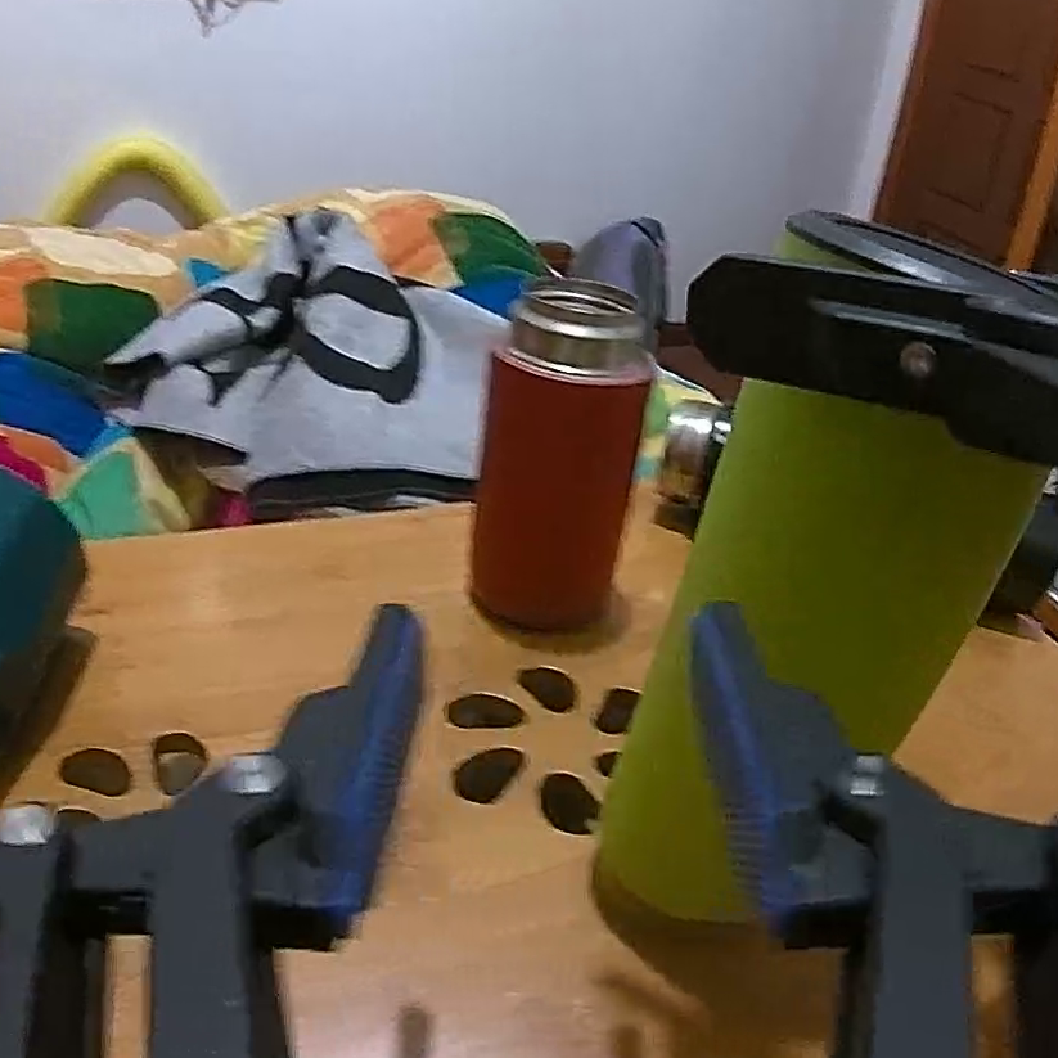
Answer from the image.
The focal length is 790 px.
If someone dragged the open red steel-necked flask to the tall lime-green cylindrical cup, would that drag bring the object closer to the camera or farther from it?

closer

quick one: does the open red steel-necked flask move right or left to get to the tall lime-green cylindrical cup?

right

Is the width of the open red steel-necked flask shorter than 1 in? (yes/no)

no

